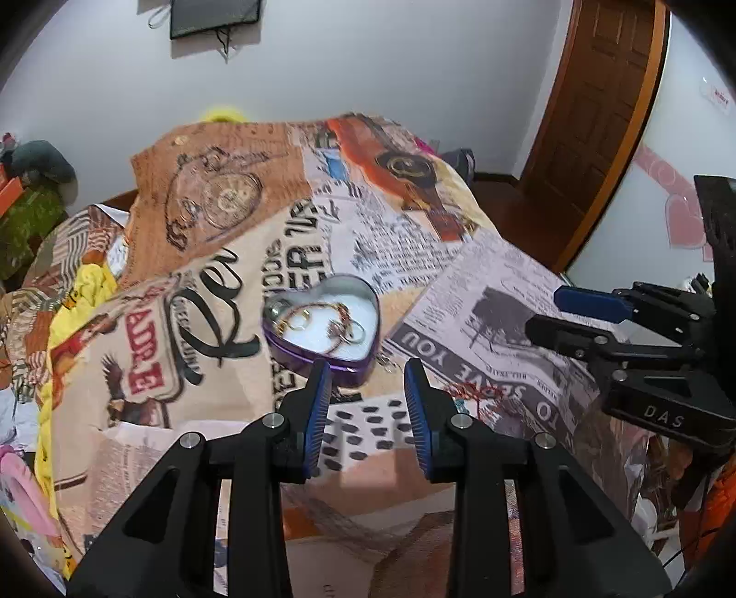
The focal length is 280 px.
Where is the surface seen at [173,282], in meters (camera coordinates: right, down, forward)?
(-0.299, -0.022, 0.357)

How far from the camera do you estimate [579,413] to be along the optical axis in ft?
0.638

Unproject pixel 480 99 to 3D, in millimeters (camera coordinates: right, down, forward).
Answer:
(711, -1255, 1372)

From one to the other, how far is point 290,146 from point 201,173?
0.215 meters

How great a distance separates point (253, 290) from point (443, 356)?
0.199 meters

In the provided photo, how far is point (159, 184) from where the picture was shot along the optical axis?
16.90 inches

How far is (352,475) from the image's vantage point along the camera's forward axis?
15.4cm

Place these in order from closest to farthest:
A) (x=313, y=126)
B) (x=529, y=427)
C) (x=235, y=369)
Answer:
1. (x=529, y=427)
2. (x=235, y=369)
3. (x=313, y=126)

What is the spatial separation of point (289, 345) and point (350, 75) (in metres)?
1.438

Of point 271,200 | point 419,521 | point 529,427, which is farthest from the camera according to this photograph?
point 271,200

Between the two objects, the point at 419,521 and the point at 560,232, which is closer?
the point at 419,521

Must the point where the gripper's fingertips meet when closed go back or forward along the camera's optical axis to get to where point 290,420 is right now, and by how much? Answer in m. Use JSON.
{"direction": "back", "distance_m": 0.050}

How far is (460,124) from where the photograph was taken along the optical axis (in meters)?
1.507

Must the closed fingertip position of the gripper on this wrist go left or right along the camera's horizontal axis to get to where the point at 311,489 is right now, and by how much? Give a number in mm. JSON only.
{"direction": "left", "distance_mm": 36}

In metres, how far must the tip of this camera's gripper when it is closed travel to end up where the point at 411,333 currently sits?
0.134

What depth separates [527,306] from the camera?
0.288 meters

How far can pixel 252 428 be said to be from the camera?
0.245 ft

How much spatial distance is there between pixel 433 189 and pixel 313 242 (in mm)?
432

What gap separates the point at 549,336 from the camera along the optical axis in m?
0.132

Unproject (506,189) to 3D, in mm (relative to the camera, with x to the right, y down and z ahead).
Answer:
(1076, -834, 1913)

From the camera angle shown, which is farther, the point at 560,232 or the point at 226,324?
the point at 560,232

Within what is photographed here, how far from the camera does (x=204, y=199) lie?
0.460 metres

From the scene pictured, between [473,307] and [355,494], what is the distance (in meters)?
0.216

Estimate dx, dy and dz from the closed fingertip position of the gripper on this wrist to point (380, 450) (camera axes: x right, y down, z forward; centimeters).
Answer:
(0.8, 6.9, 4.0)

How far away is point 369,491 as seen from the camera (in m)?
0.144

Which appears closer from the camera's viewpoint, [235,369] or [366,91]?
[235,369]

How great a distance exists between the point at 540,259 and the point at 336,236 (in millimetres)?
1503
